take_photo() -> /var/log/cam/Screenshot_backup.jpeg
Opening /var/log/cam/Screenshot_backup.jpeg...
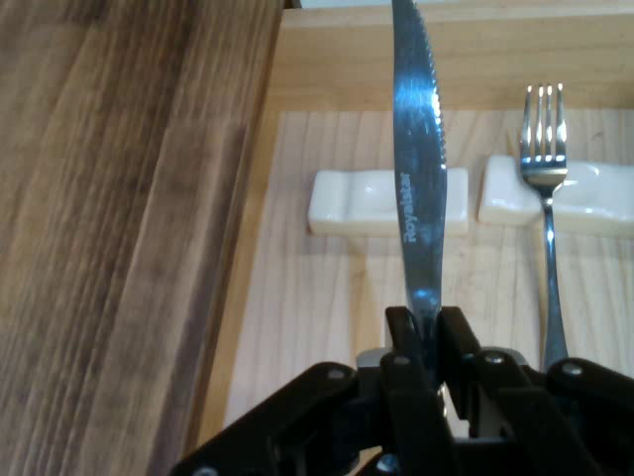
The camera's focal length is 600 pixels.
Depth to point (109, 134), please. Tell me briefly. Point (109, 134) appears at a camera distance of 13.7in.
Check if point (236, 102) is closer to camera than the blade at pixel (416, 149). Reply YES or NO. NO
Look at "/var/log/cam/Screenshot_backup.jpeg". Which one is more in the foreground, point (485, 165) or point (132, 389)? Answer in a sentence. In the comparison between point (485, 165) and point (132, 389), the closer to the camera is point (132, 389).
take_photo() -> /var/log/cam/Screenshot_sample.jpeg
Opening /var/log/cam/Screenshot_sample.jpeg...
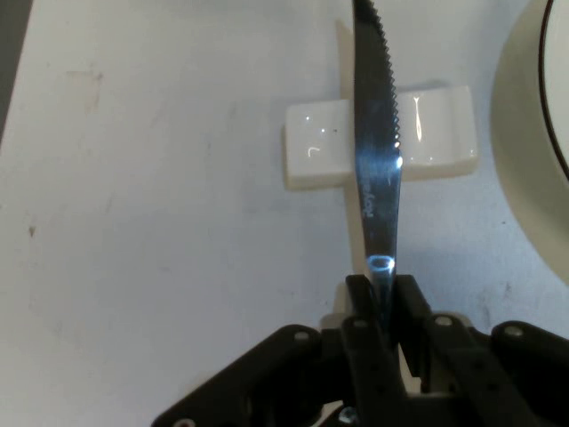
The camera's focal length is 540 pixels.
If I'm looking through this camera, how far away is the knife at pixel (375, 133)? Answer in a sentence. In this image, the depth of the knife at pixel (375, 133) is roughly 7.1in.
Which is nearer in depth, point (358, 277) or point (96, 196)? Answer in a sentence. Of point (358, 277) and point (96, 196), the camera is closer to point (358, 277).
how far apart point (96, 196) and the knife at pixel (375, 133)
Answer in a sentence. The 3D distance between point (96, 196) and the knife at pixel (375, 133) comes to 5.4in.
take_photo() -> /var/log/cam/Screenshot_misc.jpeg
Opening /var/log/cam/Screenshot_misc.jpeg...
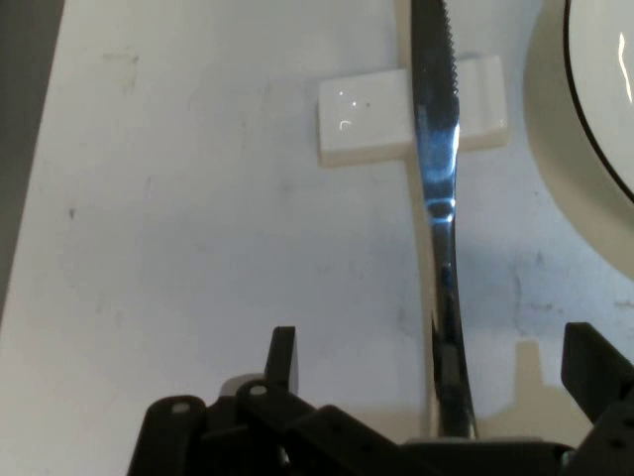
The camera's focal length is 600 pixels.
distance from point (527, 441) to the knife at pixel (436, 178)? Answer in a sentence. The real-world distance between point (527, 441) and the knife at pixel (436, 178) is approximately 5.8in.
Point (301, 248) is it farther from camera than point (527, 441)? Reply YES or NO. YES
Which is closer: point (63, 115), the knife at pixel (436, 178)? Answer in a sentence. Out of point (63, 115) and the knife at pixel (436, 178), closest to the camera is the knife at pixel (436, 178).
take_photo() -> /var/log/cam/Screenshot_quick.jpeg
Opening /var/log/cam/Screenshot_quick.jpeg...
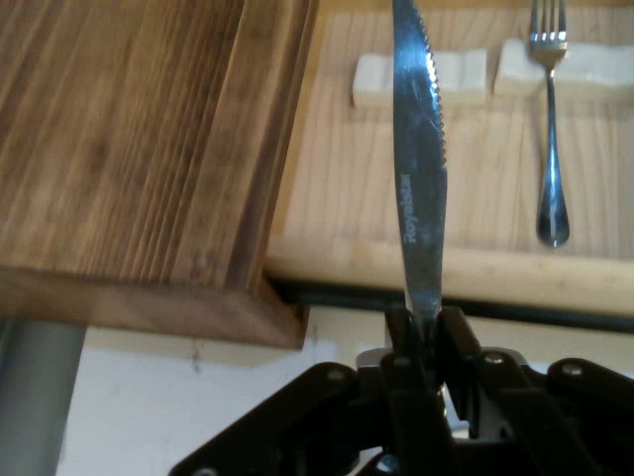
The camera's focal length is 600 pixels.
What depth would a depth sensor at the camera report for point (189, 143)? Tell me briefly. From the viewpoint of this photo, point (189, 143) is 15.2in away.
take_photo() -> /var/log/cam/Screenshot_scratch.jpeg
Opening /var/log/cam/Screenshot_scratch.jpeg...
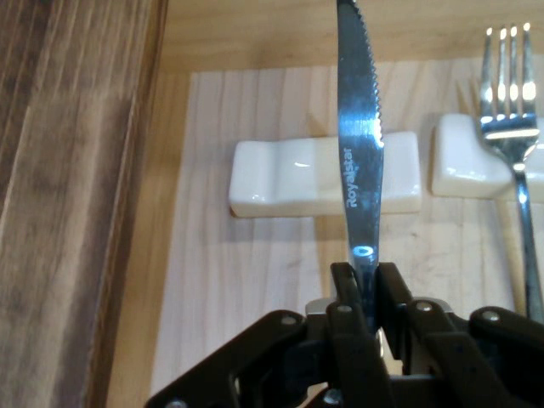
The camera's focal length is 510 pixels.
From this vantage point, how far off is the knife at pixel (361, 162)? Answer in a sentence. Looking through the camera, the knife at pixel (361, 162) is about 6.8in away.
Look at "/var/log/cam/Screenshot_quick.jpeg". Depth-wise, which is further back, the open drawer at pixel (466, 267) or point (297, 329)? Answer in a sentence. For the open drawer at pixel (466, 267) versus point (297, 329), the deeper object is point (297, 329).
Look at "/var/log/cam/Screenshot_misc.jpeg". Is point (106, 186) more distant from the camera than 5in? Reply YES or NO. YES
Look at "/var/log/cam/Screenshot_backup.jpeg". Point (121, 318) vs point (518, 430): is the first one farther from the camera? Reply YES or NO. YES
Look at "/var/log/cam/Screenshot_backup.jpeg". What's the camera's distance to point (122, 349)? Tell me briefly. The range from the camera to point (122, 349) is 11.5in.
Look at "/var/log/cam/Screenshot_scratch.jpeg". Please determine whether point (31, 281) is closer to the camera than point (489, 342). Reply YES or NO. NO
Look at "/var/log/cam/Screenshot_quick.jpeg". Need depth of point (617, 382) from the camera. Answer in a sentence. By my estimate, point (617, 382) is 5.1in from the camera.
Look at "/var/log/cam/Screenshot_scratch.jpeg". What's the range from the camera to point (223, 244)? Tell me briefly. The camera depth at point (223, 244) is 11.8in.
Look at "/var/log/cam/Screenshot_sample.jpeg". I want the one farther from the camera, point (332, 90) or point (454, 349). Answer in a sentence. Between point (332, 90) and point (454, 349), the more distant from the lens is point (332, 90).
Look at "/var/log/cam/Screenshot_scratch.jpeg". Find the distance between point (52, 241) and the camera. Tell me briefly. Point (52, 241) is at a depth of 7.7in.
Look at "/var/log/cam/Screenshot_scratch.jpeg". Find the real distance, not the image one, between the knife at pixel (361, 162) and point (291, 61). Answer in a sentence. The straight-line distance between the knife at pixel (361, 162) and point (291, 61) is 6.7in.
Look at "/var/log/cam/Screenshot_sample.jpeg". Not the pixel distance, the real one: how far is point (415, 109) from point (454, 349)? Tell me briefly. The distance from point (415, 109) to point (454, 349) is 4.6in.
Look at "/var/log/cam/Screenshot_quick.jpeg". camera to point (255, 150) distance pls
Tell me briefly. Point (255, 150) appears at a camera distance of 14.7in.
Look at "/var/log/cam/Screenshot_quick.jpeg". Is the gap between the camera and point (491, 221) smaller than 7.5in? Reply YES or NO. NO
